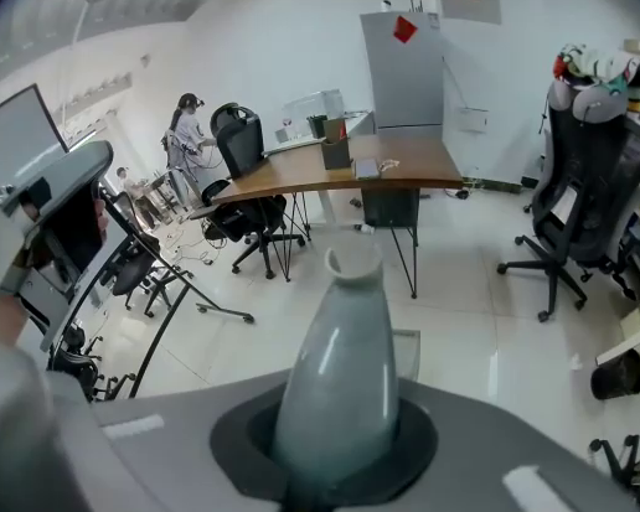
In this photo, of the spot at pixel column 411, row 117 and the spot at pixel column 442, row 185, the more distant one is the spot at pixel column 411, row 117.
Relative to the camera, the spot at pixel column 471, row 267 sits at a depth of 40.2 inches.
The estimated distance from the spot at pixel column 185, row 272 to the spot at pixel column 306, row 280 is 52.2 inches.
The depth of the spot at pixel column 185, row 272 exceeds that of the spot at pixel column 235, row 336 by 22.1 inches.
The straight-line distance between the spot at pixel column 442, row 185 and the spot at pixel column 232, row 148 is 37.5 inches.
